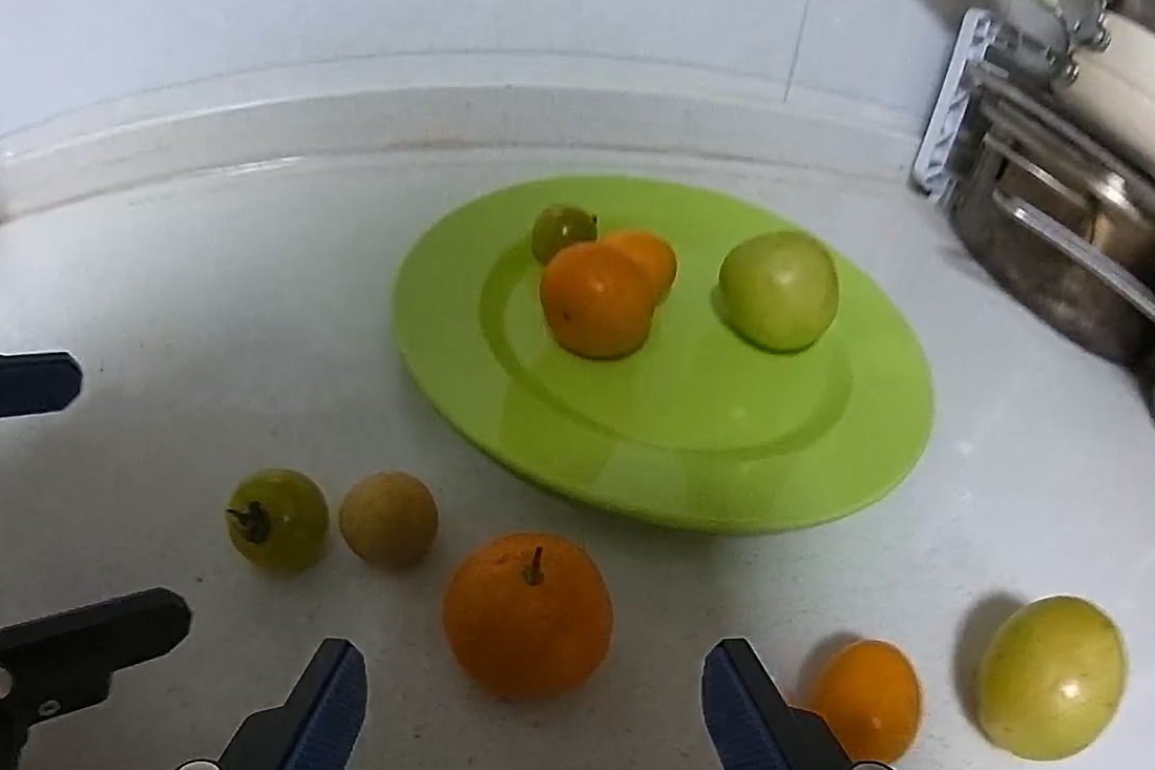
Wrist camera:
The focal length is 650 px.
Between the small tan fruit near x=387, y=516 and the green apple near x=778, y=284, which would max() with key set to pixel x return, the green apple or the small tan fruit near x=387, y=516? Answer: The green apple
If you stood in front of the camera facing into its lens, which hand would be on the side of the small tan fruit near x=387, y=516: right or left? Answer: Right
Which side of the frame should the arm head for if it wants to avoid the green apple: right or left? Answer: Left
If you moved straight from the lens to each object at the same pace, which trip, to the large orange near x=527, y=606 or the green apple, would be quicker? Answer: The large orange
